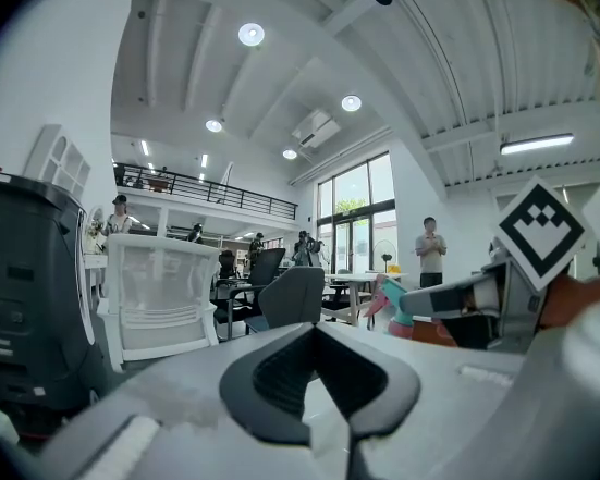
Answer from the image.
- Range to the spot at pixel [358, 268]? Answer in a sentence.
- The spot at pixel [358, 268] appears at a camera distance of 4.59 m.
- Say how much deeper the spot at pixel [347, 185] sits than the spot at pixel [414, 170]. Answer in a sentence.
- From the camera, the spot at pixel [347, 185] is more distant than the spot at pixel [414, 170] by 1.81 m.
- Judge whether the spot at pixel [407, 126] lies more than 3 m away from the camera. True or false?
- false
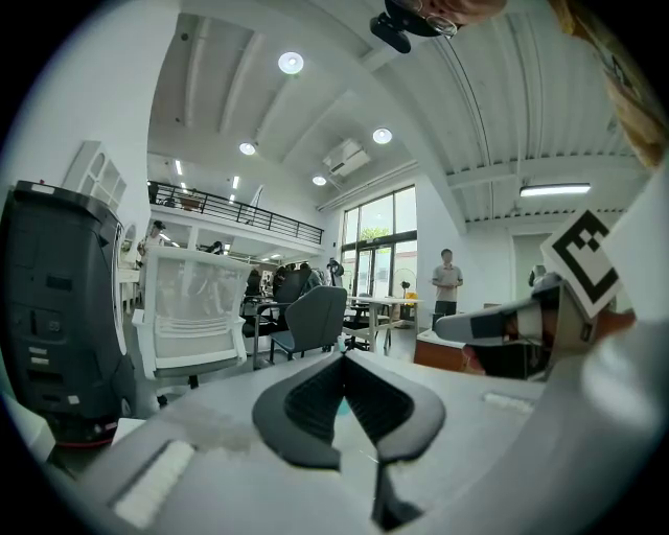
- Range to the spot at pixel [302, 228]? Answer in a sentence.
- The spot at pixel [302, 228] appears at a camera distance of 6.08 m.
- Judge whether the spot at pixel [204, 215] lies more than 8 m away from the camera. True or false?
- false
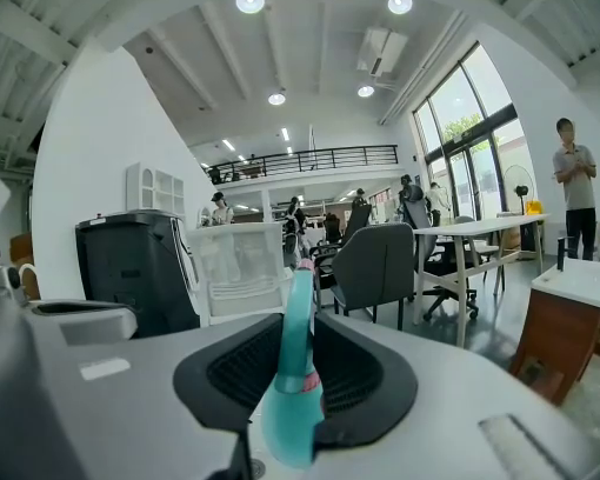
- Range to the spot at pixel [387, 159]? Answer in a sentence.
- The spot at pixel [387, 159] appears at a camera distance of 5.18 m.
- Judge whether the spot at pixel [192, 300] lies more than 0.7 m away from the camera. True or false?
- true
